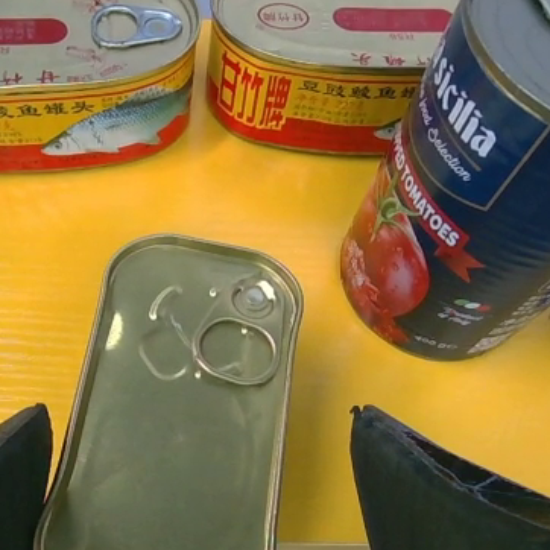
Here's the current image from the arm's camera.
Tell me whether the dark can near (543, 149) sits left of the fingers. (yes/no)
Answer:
No.
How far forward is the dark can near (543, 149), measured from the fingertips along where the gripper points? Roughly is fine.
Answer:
Projected onto the approach axis, the distance from the fingertips to the dark can near (543, 149) comes to 3 cm.
